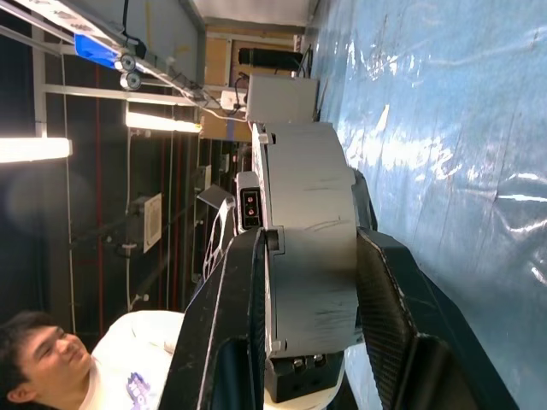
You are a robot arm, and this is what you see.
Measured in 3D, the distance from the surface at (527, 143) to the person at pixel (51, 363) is 1.08 m.
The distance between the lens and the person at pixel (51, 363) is 0.87 m.
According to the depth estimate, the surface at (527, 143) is 0.12 m from the camera.
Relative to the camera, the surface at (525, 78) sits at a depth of 0.13 m.
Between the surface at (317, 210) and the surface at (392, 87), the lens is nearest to the surface at (317, 210).
